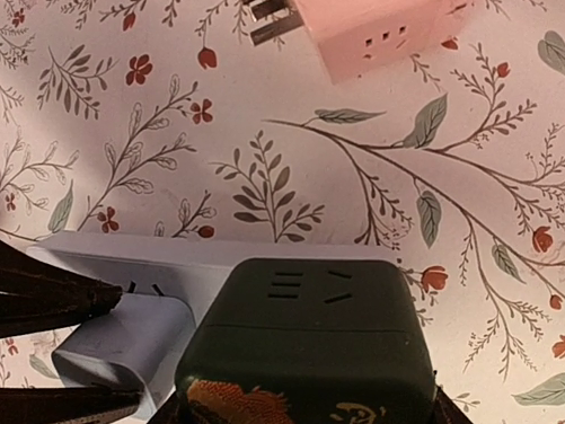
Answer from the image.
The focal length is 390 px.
Is the surface at (291, 281) more in the foreground than the surface at (235, 259)?
(a) No
(b) Yes
Answer: b
Estimate how far from the lens the surface at (230, 391) is.
(a) 0.071 m
(b) 0.107 m
Answer: a
Can you tell me whether the surface at (326, 399) or the surface at (554, 365) is closer to the camera?
(a) the surface at (326, 399)
(b) the surface at (554, 365)
Answer: a
Estimate depth: the surface at (306, 218).
(a) 0.335 m
(b) 1.378 m
(c) 0.165 m
(d) 0.680 m
Answer: c
